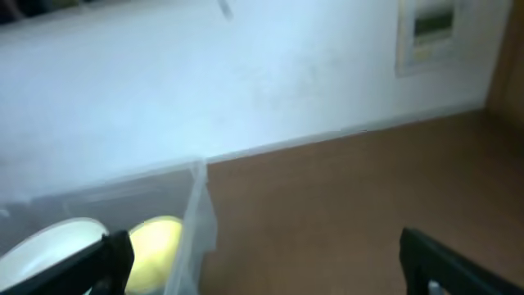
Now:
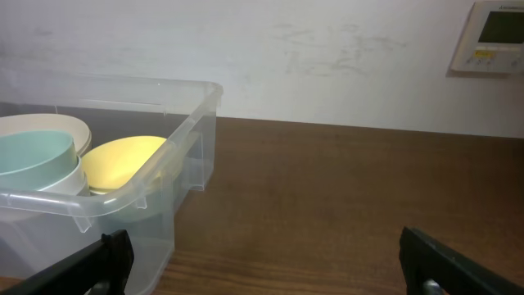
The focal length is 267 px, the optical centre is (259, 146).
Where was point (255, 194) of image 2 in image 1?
[258, 239]
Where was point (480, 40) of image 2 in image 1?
[414, 37]
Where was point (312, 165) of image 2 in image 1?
[300, 194]
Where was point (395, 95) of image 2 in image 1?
[357, 103]
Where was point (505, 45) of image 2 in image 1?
[437, 40]
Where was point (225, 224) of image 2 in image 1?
[240, 276]
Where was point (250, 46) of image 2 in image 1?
[218, 96]
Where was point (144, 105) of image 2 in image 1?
[143, 188]
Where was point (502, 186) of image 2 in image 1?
[460, 169]
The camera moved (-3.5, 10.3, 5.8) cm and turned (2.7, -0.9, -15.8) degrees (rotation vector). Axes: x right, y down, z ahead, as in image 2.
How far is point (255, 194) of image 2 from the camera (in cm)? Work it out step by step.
In image 1: (258, 239)
Lens distortion: small
Corrected for the turn = (258, 239) rotated by (-2.7, 0.9, 15.8) degrees = (235, 250)
Shift in y = 250 - 194 = 56 px
Pixels from centre = 250 - 146 = 104 px
Depth = (focal length × move down - pixels from centre × move ahead) / shift = (267 × 10.3 - 104 × 5.8) / 56 = (2750.1 - 603.2) / 56 = 2146.9 / 56 = 38.3 cm
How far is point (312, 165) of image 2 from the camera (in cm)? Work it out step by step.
In image 1: (300, 194)
Lens distortion: small
Corrected for the turn = (300, 194) rotated by (-2.7, 0.9, 15.8) degrees = (288, 217)
Shift in y = 217 - 165 = 52 px
Pixels from centre = 217 - 146 = 71 px
Depth = (focal length × move down - pixels from centre × move ahead) / shift = (267 × 10.3 - 71 × 5.8) / 52 = (2750.1 - 411.8) / 52 = 2338.3 / 52 = 45.0 cm
